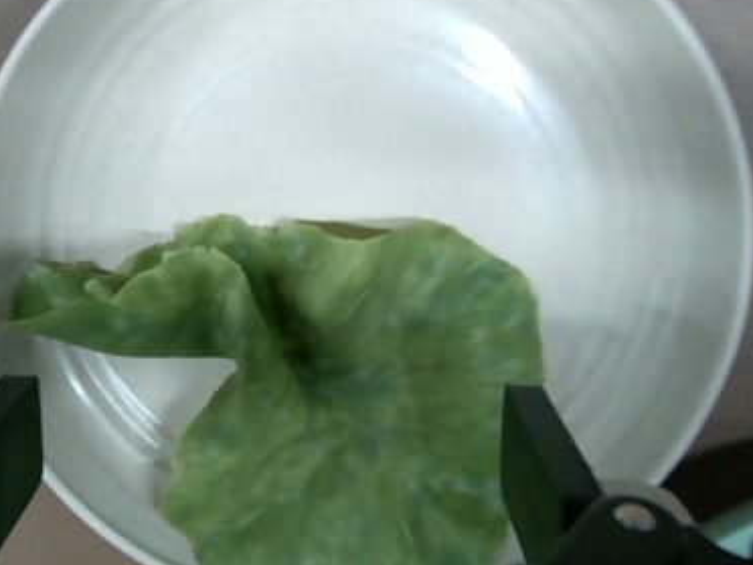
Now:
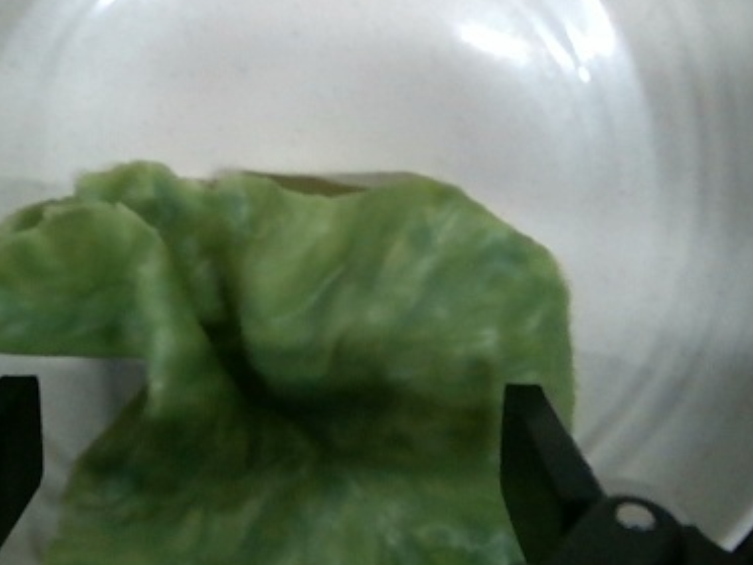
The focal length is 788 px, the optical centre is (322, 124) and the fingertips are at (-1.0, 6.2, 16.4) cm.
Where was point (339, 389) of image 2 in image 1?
[371, 374]
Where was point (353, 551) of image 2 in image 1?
[384, 495]
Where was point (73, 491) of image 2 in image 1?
[183, 453]
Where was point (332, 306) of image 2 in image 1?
[364, 315]
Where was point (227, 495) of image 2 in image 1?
[292, 454]
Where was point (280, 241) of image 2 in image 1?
[327, 271]
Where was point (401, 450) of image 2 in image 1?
[416, 419]
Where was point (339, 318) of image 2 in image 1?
[369, 324]
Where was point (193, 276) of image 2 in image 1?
[262, 295]
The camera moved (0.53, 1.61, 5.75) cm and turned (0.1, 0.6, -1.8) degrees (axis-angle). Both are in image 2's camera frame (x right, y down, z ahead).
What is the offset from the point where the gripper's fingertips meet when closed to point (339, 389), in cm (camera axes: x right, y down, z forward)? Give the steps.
Match in image 1: (371, 374)
Lens distortion: small
Corrected for the turn = (371, 374) rotated by (-0.1, -0.6, 1.8) degrees = (355, 377)
Shift in x = 355 - 339 = 16 px
Pixels from centre = 355 - 322 = 33 px
Depth = (focal length * move right - pixels from centre * move ahead) / shift = (788 * 0.53 - 33 * 5.75) / 16 = (417.64 - 189.75) / 16 = 227.89 / 16 = 14.2 cm
Right of the camera = (x - centre x) * depth / focal length = (339 - 322) * 14.2 / 788 = 0.3 cm
Down from the camera = (y - centre y) * depth / focal length = (389 - 124) * 14.2 / 788 = 4.8 cm
Offset = (right, down, depth) - fingertips = (0.3, 4.8, 14.2) - (-1.0, 6.2, 16.4) = (1.3, -1.4, -2.2) cm
Between the fingers? maybe
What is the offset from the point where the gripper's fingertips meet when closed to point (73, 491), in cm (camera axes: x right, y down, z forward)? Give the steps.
Match in image 1: (183, 453)
Lens distortion: small
Corrected for the turn = (183, 453) rotated by (-0.1, -0.6, 1.8) degrees = (164, 451)
Shift in x = 164 - 73 = 91 px
Pixels from centre = 164 - 322 = -158 px
Depth = (focal length * move right - pixels from centre * move ahead) / shift = (788 * 0.53 - (-158) * 5.75) / 91 = (417.64 - (-908.5)) / 91 = 1326.14 / 91 = 14.6 cm
Right of the camera = (x - centre x) * depth / focal length = (73 - 322) * 14.6 / 788 = -4.6 cm
Down from the camera = (y - centre y) * depth / focal length = (491 - 124) * 14.6 / 788 = 6.8 cm
Offset = (right, down, depth) - fingertips = (-4.6, 6.8, 14.6) - (-1.0, 6.2, 16.4) = (-3.6, 0.6, -1.8) cm
Between the fingers? maybe
